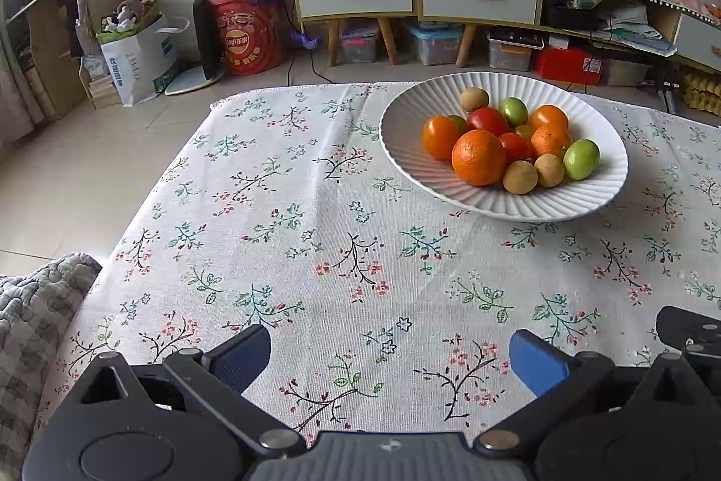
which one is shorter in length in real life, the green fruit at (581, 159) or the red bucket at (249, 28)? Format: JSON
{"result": "green fruit"}
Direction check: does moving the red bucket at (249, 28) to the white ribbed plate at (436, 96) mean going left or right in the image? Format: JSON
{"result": "right"}
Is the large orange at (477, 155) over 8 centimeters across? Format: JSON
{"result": false}
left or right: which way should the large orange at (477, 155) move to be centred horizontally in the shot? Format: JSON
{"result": "left"}
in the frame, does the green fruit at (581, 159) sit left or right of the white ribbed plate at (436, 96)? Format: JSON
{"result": "right"}
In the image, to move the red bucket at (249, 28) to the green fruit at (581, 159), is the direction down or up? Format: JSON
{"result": "down"}
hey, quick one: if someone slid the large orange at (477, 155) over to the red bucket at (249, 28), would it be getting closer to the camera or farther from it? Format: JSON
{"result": "farther"}
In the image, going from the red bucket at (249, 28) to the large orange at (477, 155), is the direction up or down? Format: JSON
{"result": "down"}
